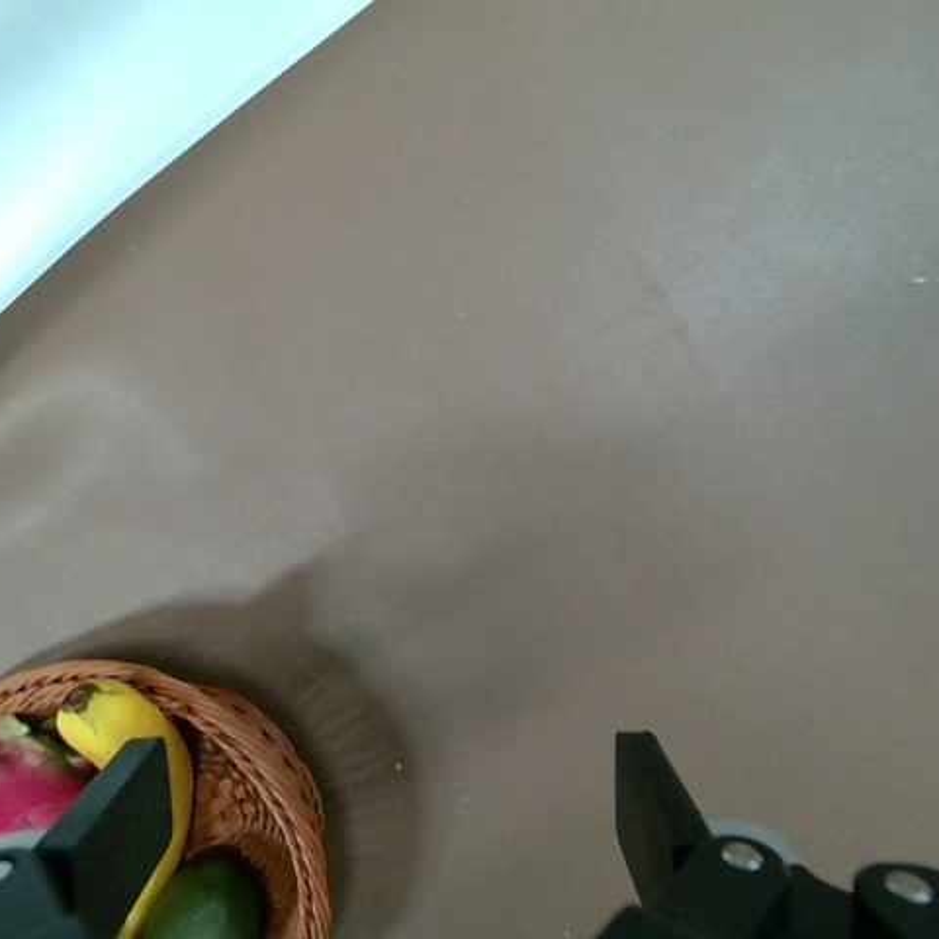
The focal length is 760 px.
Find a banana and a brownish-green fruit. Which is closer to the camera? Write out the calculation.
Banana: pixel (106, 715), depth ≈ 35.1 cm
Brownish-green fruit: pixel (214, 898), depth ≈ 41.9 cm
Compare the depths: 35.1 < 41.9
Closer to the camera: banana
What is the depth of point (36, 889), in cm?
10.0
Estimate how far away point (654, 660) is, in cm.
40.4
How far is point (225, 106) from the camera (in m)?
0.426
